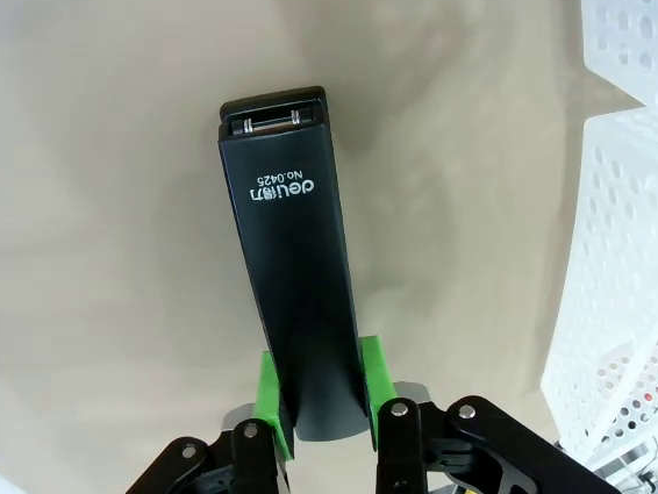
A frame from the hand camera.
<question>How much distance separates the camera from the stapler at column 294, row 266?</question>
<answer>around 11.1 cm</answer>
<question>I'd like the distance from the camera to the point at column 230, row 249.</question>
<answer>around 15.6 cm</answer>
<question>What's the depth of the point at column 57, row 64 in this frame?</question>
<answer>around 10.5 cm</answer>
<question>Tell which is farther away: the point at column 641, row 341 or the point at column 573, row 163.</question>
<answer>the point at column 573, row 163</answer>
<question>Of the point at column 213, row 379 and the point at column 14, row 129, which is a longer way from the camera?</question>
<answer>the point at column 213, row 379</answer>
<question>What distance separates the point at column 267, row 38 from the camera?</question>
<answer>around 11.6 cm</answer>
